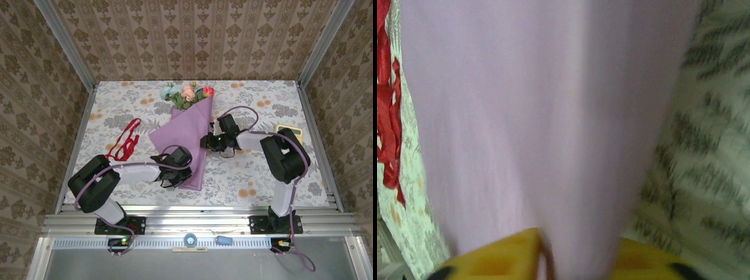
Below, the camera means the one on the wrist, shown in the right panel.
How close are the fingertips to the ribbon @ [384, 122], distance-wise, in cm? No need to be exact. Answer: 34 centimetres.
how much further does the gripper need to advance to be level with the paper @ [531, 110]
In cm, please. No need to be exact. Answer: 4 centimetres.
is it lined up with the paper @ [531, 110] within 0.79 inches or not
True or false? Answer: False.
